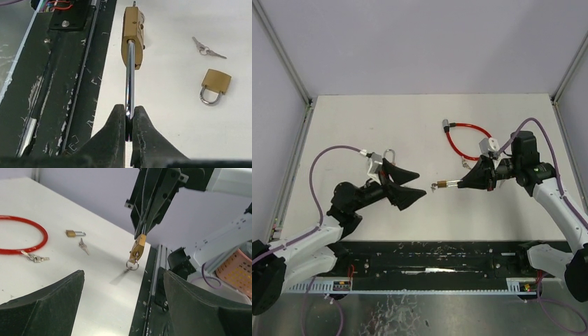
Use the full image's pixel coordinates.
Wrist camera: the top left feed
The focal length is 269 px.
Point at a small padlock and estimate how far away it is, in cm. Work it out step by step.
Pixel: (216, 81)
Edges: (201, 84), (226, 92)
Size in pixels = √((226 - 201)² + (92 - 84)²) = 26 px
True size ≈ 3.8 cm
Depth = focal length × true size / size in pixels = 269 × 3.8 / 26 = 39.3 cm
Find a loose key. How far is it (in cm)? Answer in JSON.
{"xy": [208, 48], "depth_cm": 45.6}
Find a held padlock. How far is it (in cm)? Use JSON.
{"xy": [133, 35], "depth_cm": 14.9}
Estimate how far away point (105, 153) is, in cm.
8.3
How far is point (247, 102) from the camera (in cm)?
39.5
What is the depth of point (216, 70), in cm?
41.5
